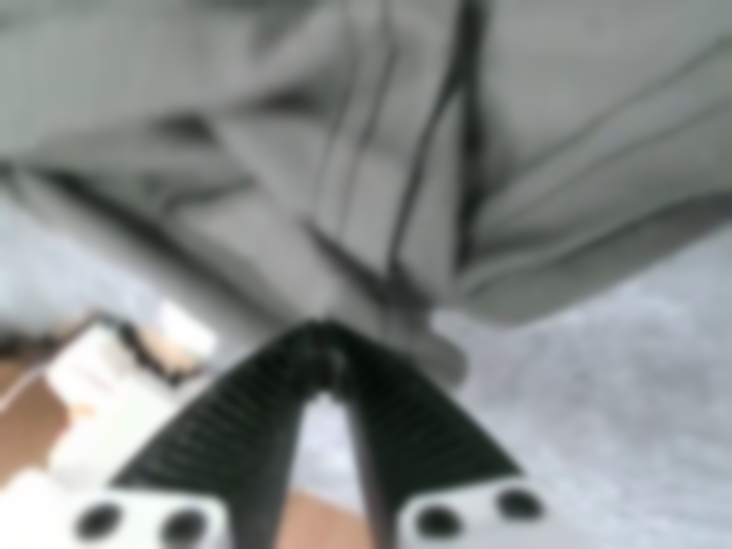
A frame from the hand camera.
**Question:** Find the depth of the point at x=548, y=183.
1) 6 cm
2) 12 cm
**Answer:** 2

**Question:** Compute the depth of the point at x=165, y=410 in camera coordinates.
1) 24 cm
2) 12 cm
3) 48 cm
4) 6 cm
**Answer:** 1

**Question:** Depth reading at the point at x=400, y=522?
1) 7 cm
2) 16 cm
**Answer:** 1

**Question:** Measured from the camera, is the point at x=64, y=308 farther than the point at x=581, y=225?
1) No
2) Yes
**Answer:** 2

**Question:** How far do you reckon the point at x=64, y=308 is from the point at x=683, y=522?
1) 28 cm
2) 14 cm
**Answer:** 1

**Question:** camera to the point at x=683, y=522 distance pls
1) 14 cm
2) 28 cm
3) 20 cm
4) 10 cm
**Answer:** 3

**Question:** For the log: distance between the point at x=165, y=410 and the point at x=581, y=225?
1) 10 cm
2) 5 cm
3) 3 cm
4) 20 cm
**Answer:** 4

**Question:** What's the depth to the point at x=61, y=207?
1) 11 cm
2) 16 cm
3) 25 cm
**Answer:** 2

